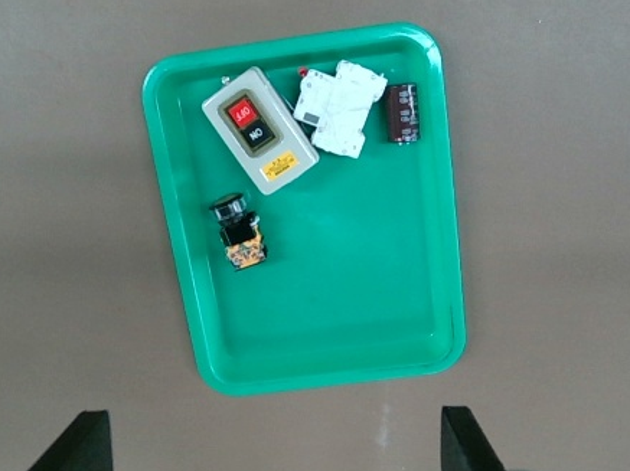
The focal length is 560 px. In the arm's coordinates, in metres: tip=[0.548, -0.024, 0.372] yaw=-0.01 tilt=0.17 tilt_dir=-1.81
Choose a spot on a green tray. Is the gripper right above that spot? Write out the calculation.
Green tray: pixel (353, 298)
Spot straight below the gripper: (318, 174)
Offset right in the image ≈ 0.033 m
Offset up in the image ≈ -0.126 m
Image right, in the arm's axes = (cos(yaw), sin(yaw)) = (cos(-0.01), sin(-0.01)) = (1.000, -0.010)
Image up, in the arm's axes = (-sin(yaw), cos(yaw)) = (0.010, 1.000)
Move = offset right * image right + offset up * image up = 0.033 * (1.000, -0.010) + (-0.126) * (0.010, 1.000) = (0.032, -0.126) m
Target = tip + move = (0.548, -0.024) + (0.032, -0.126) = (0.580, -0.150) m
Distance to move = sqrt(0.032^2 + (-0.126)^2) = 0.130 m
Lined up (within 0.02 m)? 0.130 >= 0.02, so no
